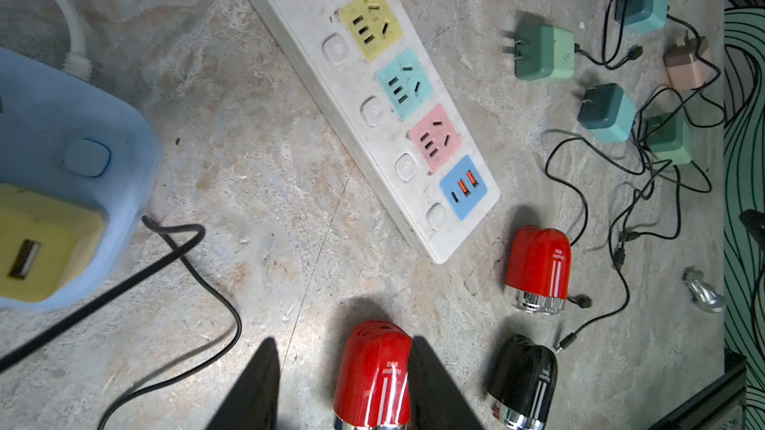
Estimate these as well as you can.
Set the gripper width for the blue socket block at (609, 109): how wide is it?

5.0 centimeters

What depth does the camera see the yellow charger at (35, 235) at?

10.7 centimeters

